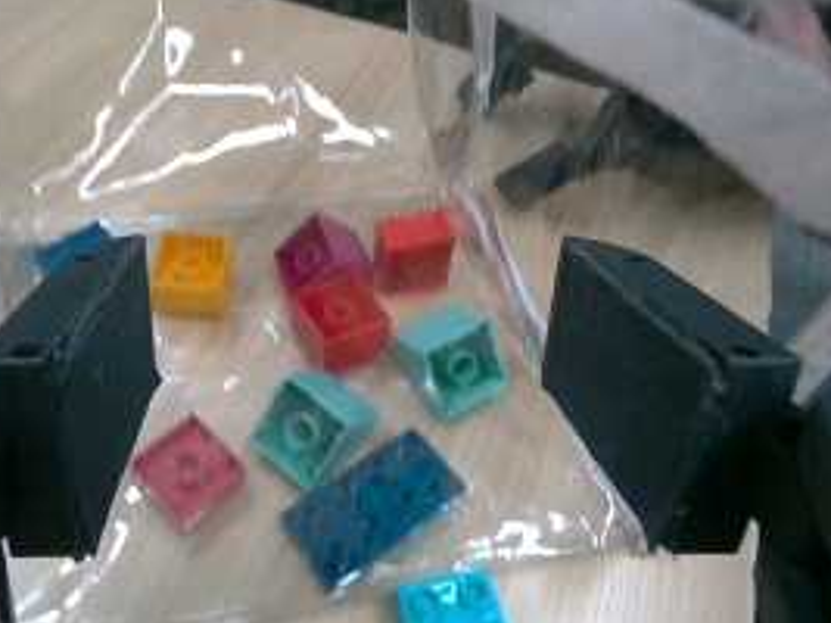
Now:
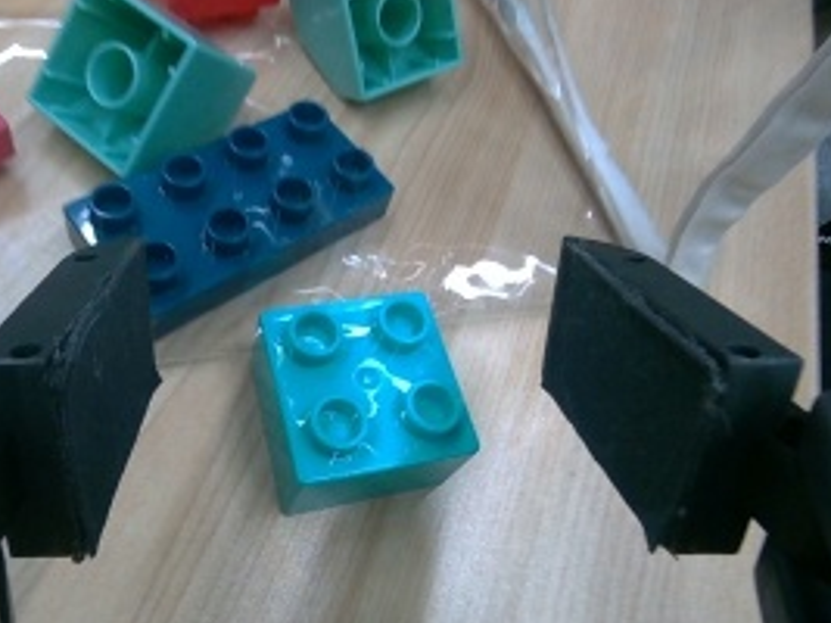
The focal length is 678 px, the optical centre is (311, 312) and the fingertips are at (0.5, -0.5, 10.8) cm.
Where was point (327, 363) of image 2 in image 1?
[434, 619]
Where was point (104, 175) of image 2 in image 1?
[298, 490]
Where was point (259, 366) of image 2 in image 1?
[396, 615]
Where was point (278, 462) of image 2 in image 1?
out of view
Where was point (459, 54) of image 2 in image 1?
[503, 378]
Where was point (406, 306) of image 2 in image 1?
[476, 581]
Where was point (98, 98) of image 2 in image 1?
[292, 444]
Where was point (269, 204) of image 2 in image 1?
[392, 505]
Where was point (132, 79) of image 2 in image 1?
[312, 435]
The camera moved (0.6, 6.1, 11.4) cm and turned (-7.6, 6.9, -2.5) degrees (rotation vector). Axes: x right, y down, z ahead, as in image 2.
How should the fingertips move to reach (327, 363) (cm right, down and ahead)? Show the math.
Same point in image 1: (434, 619)
Lens distortion: small
Without the rotation = (434, 619) rotated by (7.6, -6.9, 2.5) degrees = (336, 516)
Disparity in y = 516 - 363 = 153 px
Pixels from centre = 516 - 312 = 204 px
Depth = (focal length * move down - pixels from centre * move ahead) / disparity = (678 * 6.1 - 204 * 11.4) / 153 = (4135.8 - 2325.6) / 153 = 1810.2 / 153 = 11.8 cm
Right of the camera = (x - centre x) * depth / focal length = (327 - 311) * 11.8 / 678 = 0.3 cm
Down from the camera = (y - centre y) * depth / focal length = (363 - 312) * 11.8 / 678 = 0.9 cm
From the fingertips = (right, down, depth) - fingertips = (0.3, 0.9, 11.8) - (0.5, -0.5, 10.8) = (-0.2, 1.4, 1.0) cm
Between the fingers? maybe
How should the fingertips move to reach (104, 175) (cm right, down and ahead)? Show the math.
Same point in image 1: (298, 490)
Lens distortion: small
Without the rotation = (298, 490) rotated by (7.6, -6.9, 2.5) degrees = (211, 395)
Disparity in y = 395 - 175 = 220 px
Pixels from centre = 395 - 312 = 83 px
Depth = (focal length * move down - pixels from centre * move ahead) / disparity = (678 * 6.1 - 83 * 11.4) / 220 = (4135.8 - 946.2) / 220 = 3189.6 / 220 = 14.5 cm
Right of the camera = (x - centre x) * depth / focal length = (104 - 311) * 14.5 / 678 = -4.4 cm
Down from the camera = (y - centre y) * depth / focal length = (175 - 312) * 14.5 / 678 = -2.9 cm
From the fingertips = (right, down, depth) - fingertips = (-4.4, -2.9, 14.5) - (0.5, -0.5, 10.8) = (-4.9, -2.4, 3.7) cm
Between the fingers? no
